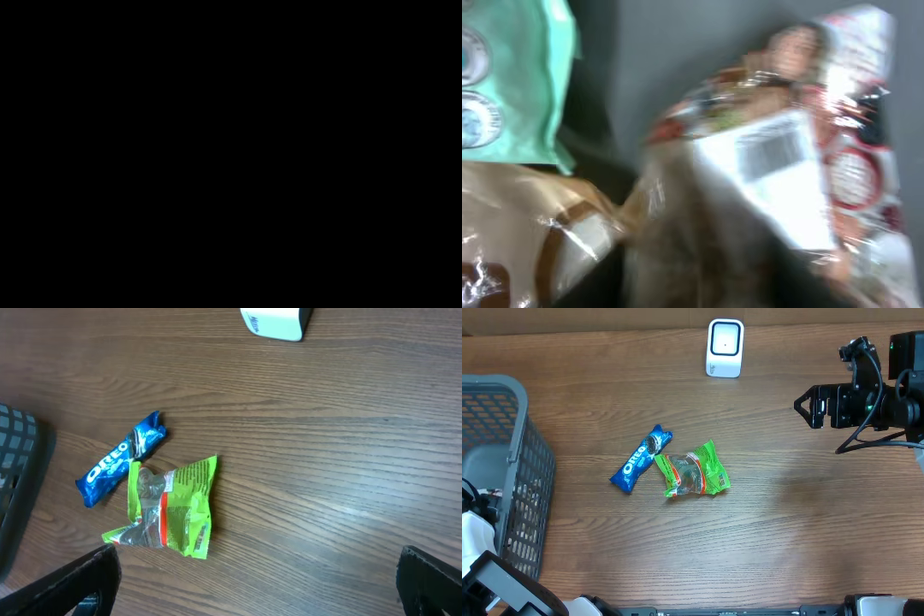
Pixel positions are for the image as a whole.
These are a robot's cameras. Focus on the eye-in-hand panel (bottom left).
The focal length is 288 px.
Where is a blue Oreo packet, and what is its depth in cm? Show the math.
Pixel: (118, 461)
Edge pixels: (83, 496), (160, 424)
Size in the image = √((160 - 83)² + (496 - 424)²) = 105 px
Physical size ≈ 17.3 cm
Distance from the camera = focal length · physical size / size in the image = 288 · 17.3 / 105 = 47.5 cm
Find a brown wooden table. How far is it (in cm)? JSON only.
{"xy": [374, 448], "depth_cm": 34.8}
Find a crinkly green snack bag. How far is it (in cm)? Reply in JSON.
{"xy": [173, 505], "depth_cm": 37.7}
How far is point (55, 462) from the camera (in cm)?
57.0
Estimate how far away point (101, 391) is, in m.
0.558
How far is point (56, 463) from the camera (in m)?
0.568
